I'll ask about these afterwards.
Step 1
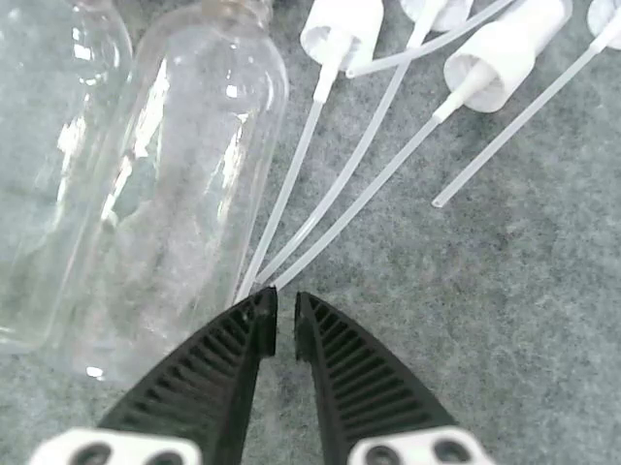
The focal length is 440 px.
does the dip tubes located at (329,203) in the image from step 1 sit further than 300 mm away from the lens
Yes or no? no
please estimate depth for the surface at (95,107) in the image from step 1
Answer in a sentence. The range from the camera to the surface at (95,107) in the image from step 1 is 138 mm.
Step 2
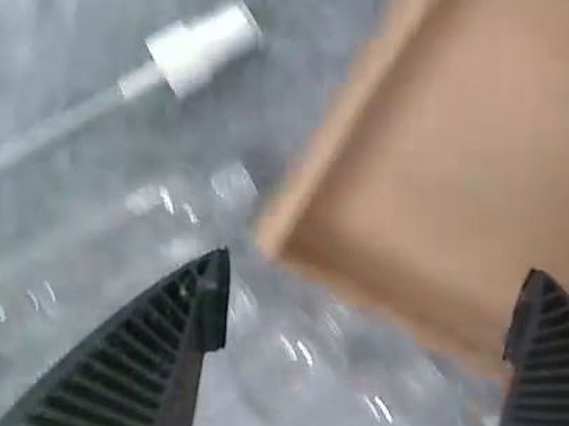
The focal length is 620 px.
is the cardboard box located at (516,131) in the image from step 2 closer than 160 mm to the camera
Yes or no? no
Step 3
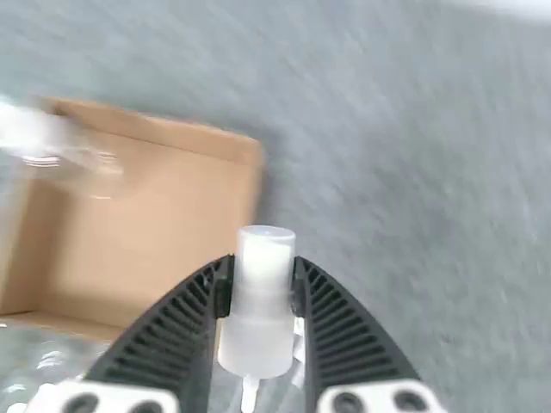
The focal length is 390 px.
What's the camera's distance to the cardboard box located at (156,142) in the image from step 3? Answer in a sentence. The camera sees the cardboard box located at (156,142) in the image from step 3 at a depth of 352 mm.
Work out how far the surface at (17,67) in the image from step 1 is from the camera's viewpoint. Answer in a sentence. The surface at (17,67) in the image from step 1 is at a depth of 137 mm.
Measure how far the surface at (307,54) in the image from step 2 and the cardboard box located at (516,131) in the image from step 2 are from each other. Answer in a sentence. The surface at (307,54) in the image from step 2 and the cardboard box located at (516,131) in the image from step 2 sit about 103 mm from each other.
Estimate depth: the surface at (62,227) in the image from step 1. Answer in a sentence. The image puts the surface at (62,227) in the image from step 1 at a depth of 134 mm.
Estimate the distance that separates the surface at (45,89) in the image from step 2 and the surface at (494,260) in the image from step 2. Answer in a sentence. Measured in 3D, the distance from the surface at (45,89) in the image from step 2 to the surface at (494,260) in the image from step 2 is 212 mm.
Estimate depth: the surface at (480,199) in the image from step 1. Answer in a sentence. The range from the camera to the surface at (480,199) in the image from step 1 is 146 mm.
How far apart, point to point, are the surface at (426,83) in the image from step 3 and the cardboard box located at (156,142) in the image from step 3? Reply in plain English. Straight-line distance, the surface at (426,83) in the image from step 3 to the cardboard box located at (156,142) in the image from step 3: 280 mm.
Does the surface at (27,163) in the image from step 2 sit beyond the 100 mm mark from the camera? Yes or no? yes
